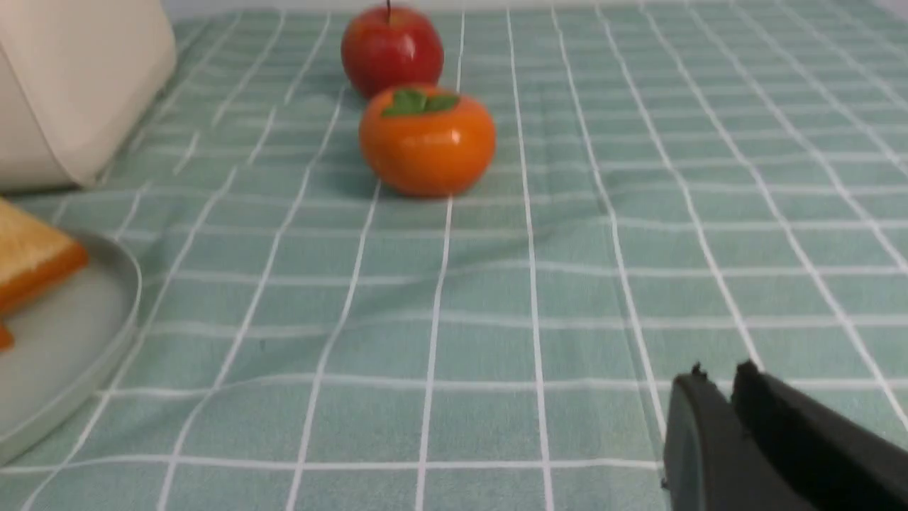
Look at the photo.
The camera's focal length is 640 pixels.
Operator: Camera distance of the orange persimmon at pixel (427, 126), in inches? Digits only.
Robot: 14.4
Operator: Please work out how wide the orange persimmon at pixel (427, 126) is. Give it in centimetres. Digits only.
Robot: 8.1
